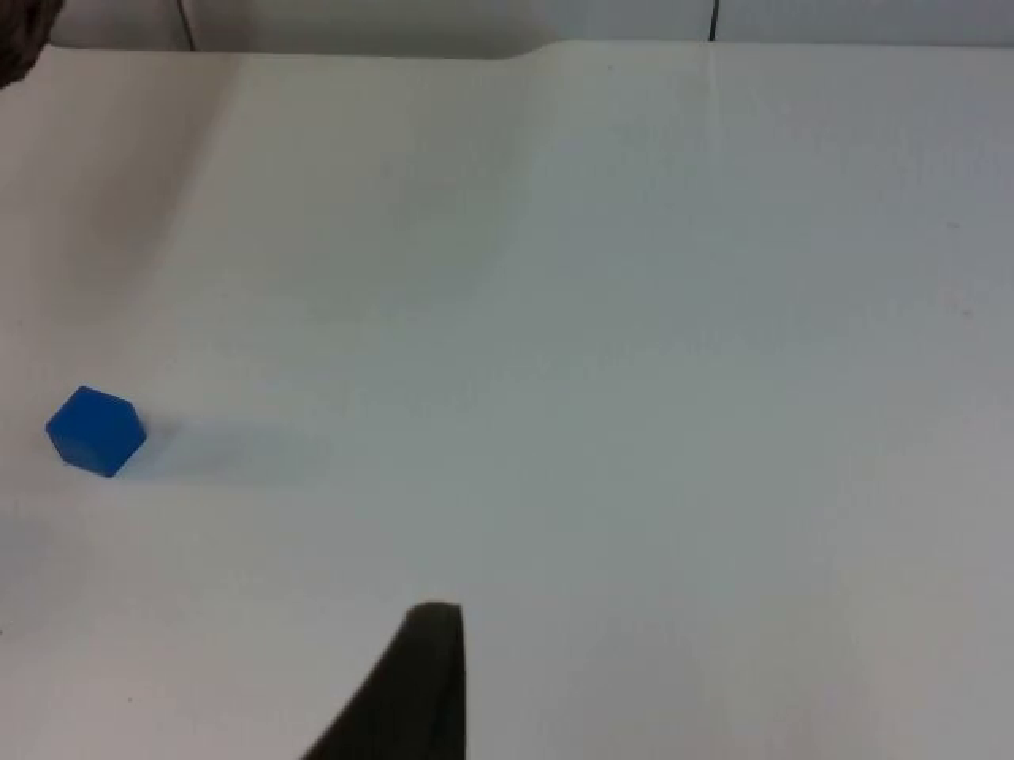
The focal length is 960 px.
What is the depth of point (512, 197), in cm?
61.2
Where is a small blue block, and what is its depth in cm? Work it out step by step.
Position in the image: (97, 431)
Edge pixels: (67, 463), (124, 399)
Size in the image = √((124 - 67)² + (463 - 399)²) = 86 px
True size ≈ 4.3 cm
Depth = focal length × true size / size in the image = 960 × 4.3 / 86 = 48.0 cm
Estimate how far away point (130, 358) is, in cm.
52.9
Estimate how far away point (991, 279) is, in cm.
55.7
